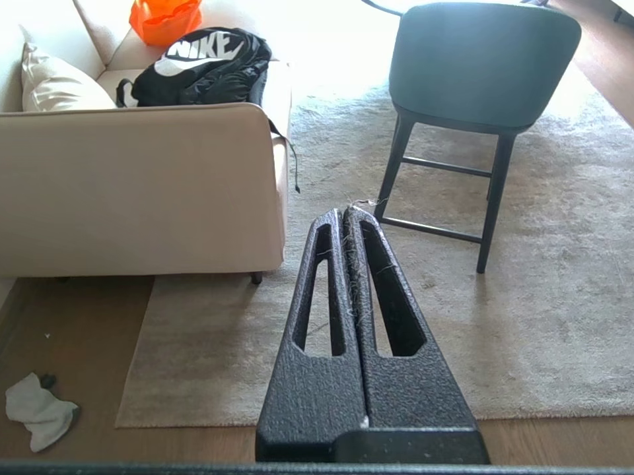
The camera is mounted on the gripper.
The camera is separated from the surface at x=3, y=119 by 2.8 ft.
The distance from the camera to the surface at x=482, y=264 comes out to 4.5 ft.
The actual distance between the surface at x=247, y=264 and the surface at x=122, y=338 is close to 1.5 ft.
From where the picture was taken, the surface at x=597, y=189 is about 5.4 ft away.
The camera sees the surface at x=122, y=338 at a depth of 4.1 ft.
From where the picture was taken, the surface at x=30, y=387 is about 3.7 ft away.
